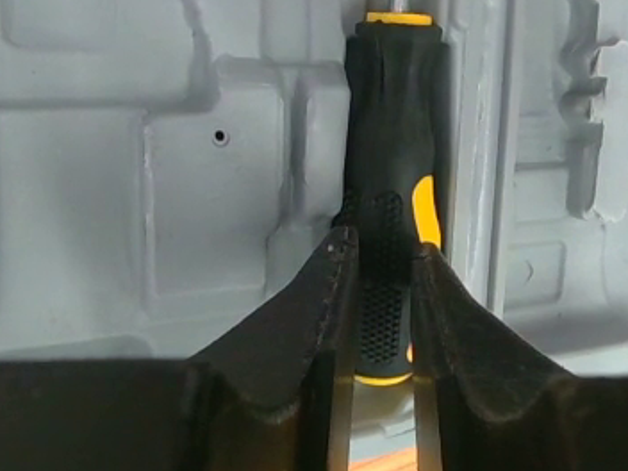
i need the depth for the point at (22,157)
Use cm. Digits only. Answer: 13.7
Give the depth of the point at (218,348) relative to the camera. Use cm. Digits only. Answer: 9.1
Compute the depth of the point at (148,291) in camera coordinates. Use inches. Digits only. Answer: 5.8
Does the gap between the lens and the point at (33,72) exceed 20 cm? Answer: no
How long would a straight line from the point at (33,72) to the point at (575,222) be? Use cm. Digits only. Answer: 13.8
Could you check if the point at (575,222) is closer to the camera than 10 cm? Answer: no
